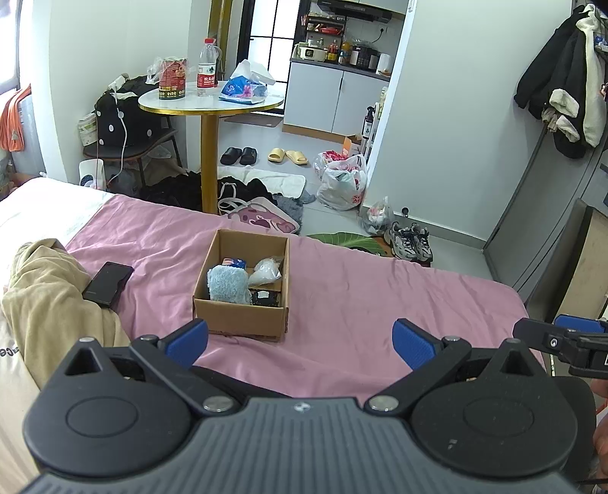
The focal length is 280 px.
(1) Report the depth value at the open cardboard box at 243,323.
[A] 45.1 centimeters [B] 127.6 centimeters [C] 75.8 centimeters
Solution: A
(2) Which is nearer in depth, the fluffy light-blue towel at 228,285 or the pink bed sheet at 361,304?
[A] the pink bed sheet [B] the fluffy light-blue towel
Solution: B
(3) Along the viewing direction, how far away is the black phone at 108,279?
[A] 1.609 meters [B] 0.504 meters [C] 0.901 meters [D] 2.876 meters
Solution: B
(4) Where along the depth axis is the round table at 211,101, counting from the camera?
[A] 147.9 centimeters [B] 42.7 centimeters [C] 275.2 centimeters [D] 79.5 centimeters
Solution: D
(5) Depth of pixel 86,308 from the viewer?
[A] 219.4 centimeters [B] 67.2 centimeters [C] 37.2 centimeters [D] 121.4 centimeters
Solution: C
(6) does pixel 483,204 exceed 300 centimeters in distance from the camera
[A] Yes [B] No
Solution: B
